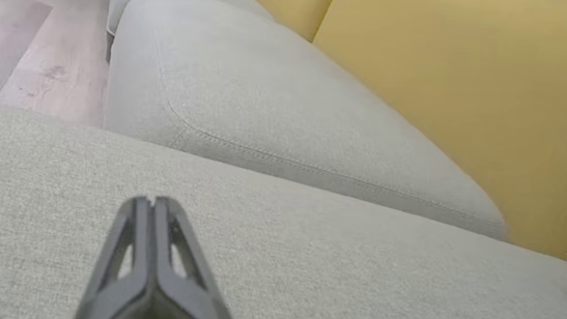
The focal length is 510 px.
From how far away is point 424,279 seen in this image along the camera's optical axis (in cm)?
38.4

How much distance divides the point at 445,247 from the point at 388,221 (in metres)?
0.05

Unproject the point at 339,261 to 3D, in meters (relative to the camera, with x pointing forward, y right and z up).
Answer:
(0.351, 0.035, -0.067)

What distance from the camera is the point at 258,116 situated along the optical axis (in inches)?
26.77

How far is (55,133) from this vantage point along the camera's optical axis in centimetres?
35.7

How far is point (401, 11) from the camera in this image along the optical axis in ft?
4.43

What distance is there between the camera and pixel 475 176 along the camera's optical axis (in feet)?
3.18

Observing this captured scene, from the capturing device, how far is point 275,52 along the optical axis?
1.05m

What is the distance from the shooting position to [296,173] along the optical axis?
0.66m

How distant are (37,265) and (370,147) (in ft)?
1.93

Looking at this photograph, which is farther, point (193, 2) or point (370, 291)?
point (193, 2)

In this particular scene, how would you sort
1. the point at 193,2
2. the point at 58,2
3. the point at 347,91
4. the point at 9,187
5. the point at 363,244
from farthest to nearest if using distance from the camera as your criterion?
the point at 58,2, the point at 193,2, the point at 347,91, the point at 363,244, the point at 9,187

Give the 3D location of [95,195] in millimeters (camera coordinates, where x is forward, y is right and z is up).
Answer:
(290, -111, -21)

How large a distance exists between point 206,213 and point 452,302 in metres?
0.17

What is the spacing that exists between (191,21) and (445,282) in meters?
0.82

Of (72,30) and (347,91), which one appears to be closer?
(347,91)

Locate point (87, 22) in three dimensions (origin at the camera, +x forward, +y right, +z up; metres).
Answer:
(2.076, -0.832, 0.602)

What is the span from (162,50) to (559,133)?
2.035 feet

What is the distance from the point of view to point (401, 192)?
72.1cm

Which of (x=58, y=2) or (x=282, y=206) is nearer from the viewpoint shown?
(x=282, y=206)

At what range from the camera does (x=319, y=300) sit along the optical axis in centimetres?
29.7

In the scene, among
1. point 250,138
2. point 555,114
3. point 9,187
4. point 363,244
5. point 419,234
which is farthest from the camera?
point 555,114

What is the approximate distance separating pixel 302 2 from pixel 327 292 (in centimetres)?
166.9
